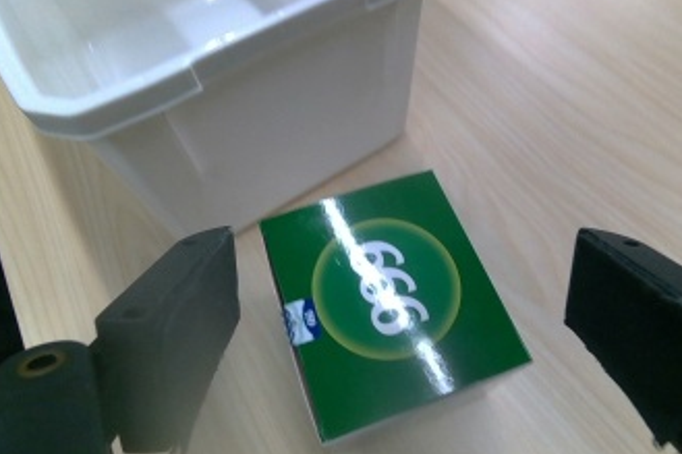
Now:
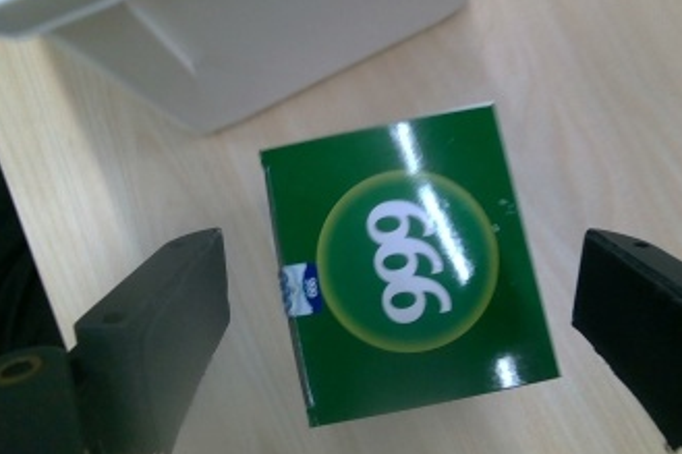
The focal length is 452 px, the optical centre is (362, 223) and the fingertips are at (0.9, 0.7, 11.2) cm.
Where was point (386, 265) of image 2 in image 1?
[370, 290]
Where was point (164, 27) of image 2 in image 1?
[188, 136]
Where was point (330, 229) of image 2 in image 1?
[321, 269]
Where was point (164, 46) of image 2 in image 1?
[184, 152]
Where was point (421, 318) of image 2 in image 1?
[405, 328]
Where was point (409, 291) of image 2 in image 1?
[392, 308]
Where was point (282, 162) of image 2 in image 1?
[276, 228]
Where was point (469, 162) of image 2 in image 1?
[424, 209]
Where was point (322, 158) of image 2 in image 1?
[308, 220]
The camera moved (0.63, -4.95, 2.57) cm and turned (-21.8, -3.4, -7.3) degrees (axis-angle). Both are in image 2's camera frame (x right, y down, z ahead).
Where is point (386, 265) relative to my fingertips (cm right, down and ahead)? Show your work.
Same point in image 1: (370, 290)
Lens distortion: small
Without the rotation = (370, 290) rotated by (21.8, 3.4, 7.3) degrees = (400, 118)
Shift in y = 118 − 265 = -147 px
Pixels from centre = 118 − 223 = -105 px
Depth = (focal length × move down − pixels from centre × move ahead) / shift = (452 × (-4.95) − (-105) × 2.57) / (-147) = (-2237.4 − (-269.85)) / (-147) = -1967.55 / (-147) = 13.4 cm
Right of the camera = (x − centre x) × depth / focal length = (386 − 362) × 13.4 / 452 = 0.7 cm
Down from the camera = (y − centre y) × depth / focal length = (265 − 223) × 13.4 / 452 = 1.2 cm
From the fingertips = (right, down, depth) − fingertips = (0.7, 1.2, 13.4) − (0.9, 0.7, 11.2) = (-0.2, 0.5, 2.2) cm
Is that point where the fingertips would close? no
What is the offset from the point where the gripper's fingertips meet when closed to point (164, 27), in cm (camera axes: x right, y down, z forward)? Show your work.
Same point in image 1: (188, 136)
Lens distortion: small
Without the rotation = (188, 136) rotated by (21.8, 3.4, 7.3) degrees = (217, -87)
Shift in y = -87 − 27 = -114 px
Pixels from centre = -87 − 223 = -310 px
Depth = (focal length × move down − pixels from centre × move ahead) / shift = (452 × (-4.95) − (-310) × 2.57) / (-114) = (-2237.4 − (-796.7)) / (-114) = -1440.7 / (-114) = 12.6 cm
Right of the camera = (x − centre x) × depth / focal length = (164 − 362) × 12.6 / 452 = -5.5 cm
Down from the camera = (y − centre y) × depth / focal length = (27 − 223) × 12.6 / 452 = -5.5 cm
From the fingertips = (right, down, depth) − fingertips = (-5.5, -5.5, 12.6) − (0.9, 0.7, 11.2) = (-6.4, -6.2, 1.4) cm
Is that point where the fingertips would close? no
